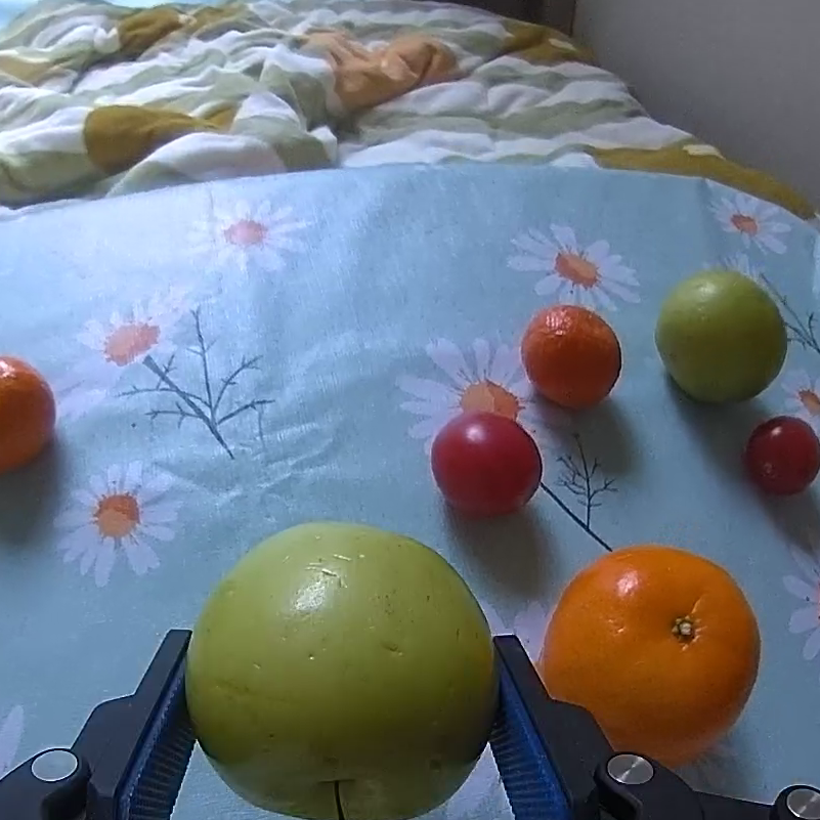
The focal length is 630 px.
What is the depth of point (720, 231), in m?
0.292
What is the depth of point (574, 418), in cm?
21.5
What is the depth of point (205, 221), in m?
0.264
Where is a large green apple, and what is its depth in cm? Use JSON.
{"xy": [340, 683], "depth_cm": 8.6}
